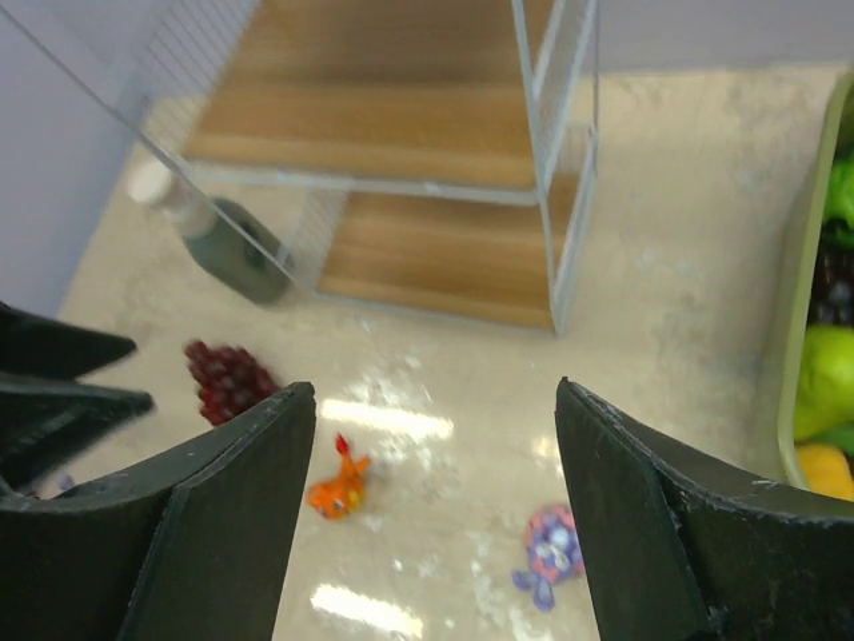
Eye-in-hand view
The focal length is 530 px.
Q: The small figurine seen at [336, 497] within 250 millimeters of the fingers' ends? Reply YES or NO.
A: NO
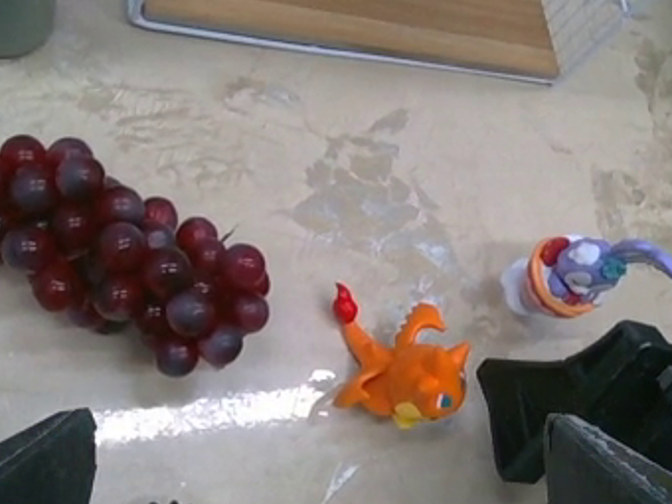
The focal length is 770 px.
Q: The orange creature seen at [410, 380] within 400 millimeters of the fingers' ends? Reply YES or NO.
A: YES
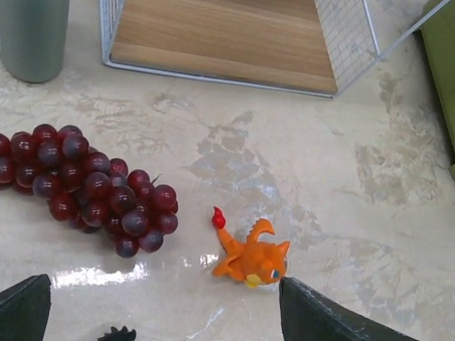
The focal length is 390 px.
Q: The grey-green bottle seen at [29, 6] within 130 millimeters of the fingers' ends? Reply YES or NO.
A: NO
